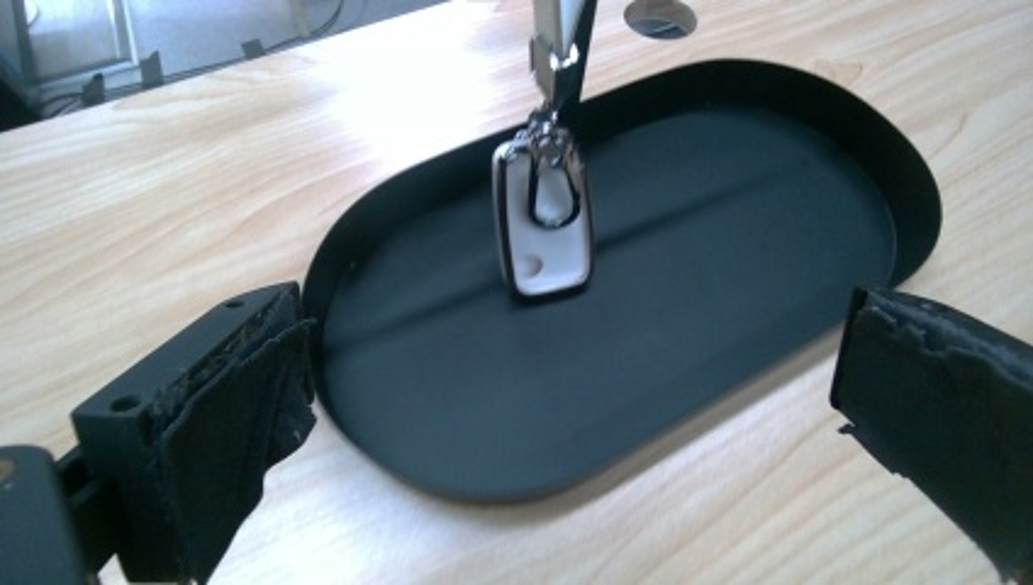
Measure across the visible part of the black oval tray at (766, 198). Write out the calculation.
True size ~ 30.1 cm
Edges: (326, 408), (891, 126)
Size in pixels = sqrt((891 - 326)**2 + (408 - 126)**2) = 631 px
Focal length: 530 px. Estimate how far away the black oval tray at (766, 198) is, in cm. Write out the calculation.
Depth = focal length * true size / size in pixels = 530 * 30.1 / 631 = 25.3 cm
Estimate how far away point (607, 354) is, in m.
0.228
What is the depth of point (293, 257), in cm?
25.4
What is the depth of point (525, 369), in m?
0.224
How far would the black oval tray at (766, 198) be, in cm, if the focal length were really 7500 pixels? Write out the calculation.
Depth = focal length * true size / size in pixels = 7500 * 30.1 / 631 = 357.8 cm
